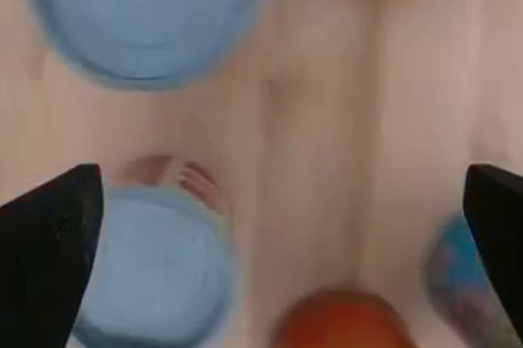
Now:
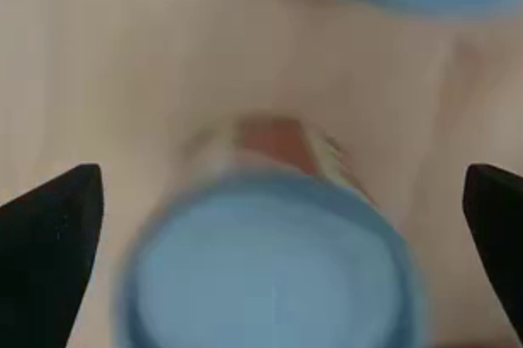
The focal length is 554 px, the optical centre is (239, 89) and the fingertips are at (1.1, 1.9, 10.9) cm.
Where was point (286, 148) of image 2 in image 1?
[147, 173]
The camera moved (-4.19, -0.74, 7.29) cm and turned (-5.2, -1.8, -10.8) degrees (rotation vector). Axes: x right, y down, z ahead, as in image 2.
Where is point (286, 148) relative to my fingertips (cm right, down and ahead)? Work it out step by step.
In image 1: (147, 173)
Lens distortion: small
Corrected for the turn = (147, 173) rotated by (5.2, 1.8, 10.8) degrees = (156, 105)
Disparity in x = 156 - 286 = -130 px
Pixels from centre = 156 - 239 = -83 px
Depth = (focal length × move right - pixels from centre × move ahead) / disparity = (554 × (-4.19) - (-83) × 7.29) / (-130) = (-2321.26 - (-605.07)) / (-130) = -1716.19 / (-130) = 13.2 cm
Right of the camera = (x - centre x) × depth / focal length = (286 - 239) × 13.2 / 554 = 1.1 cm
Down from the camera = (y - centre y) × depth / focal length = (148 - 89) × 13.2 / 554 = 1.4 cm
Offset = (right, down, depth) - fingertips = (1.1, 1.4, 13.2) - (1.1, 1.9, 10.9) = (0.0, -0.5, 2.3) cm
Between the fingers? no
